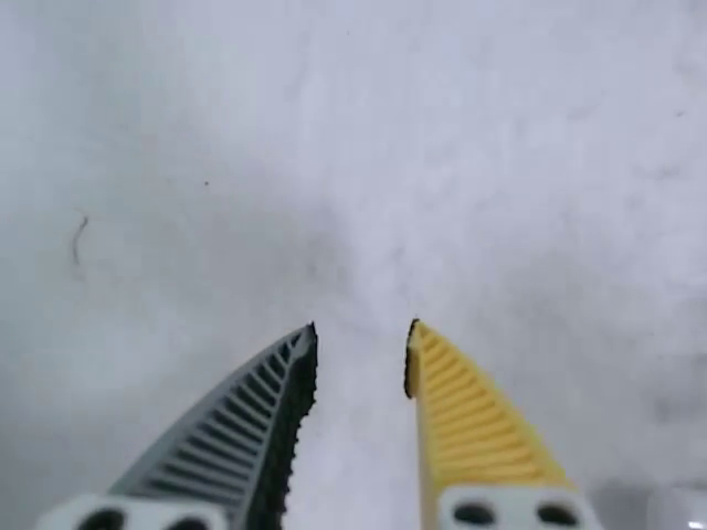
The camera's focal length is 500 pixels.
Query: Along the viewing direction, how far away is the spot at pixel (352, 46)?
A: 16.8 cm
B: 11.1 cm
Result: A
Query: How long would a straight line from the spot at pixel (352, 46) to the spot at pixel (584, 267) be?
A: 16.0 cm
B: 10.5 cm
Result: B
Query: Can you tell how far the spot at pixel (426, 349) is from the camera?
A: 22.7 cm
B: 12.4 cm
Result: B
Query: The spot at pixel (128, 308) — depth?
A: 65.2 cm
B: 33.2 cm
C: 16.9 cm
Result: C
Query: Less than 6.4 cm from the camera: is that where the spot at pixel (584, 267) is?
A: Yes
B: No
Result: B
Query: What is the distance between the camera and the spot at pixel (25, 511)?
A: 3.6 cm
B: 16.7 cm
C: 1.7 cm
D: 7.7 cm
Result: B
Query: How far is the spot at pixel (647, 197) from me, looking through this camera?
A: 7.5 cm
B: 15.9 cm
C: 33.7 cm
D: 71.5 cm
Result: B
